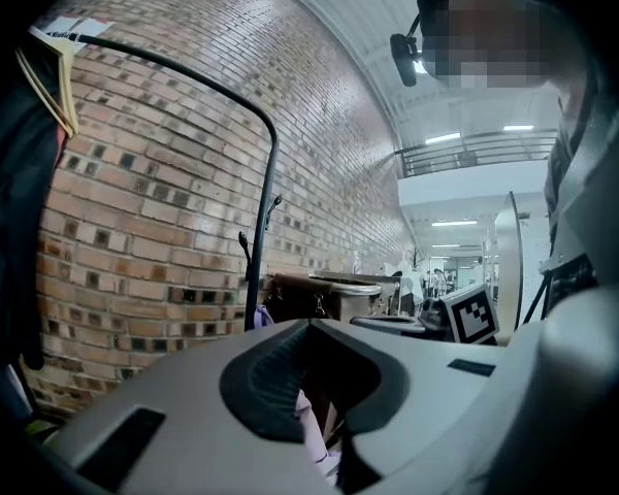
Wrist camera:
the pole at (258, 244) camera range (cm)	38.0
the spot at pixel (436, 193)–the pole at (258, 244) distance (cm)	371.8
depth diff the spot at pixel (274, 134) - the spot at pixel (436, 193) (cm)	-217.6
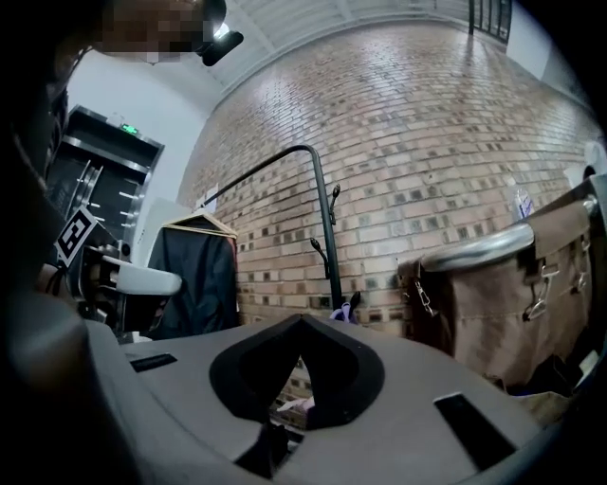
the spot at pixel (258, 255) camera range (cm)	77.3
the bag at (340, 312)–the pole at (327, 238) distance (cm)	17.8
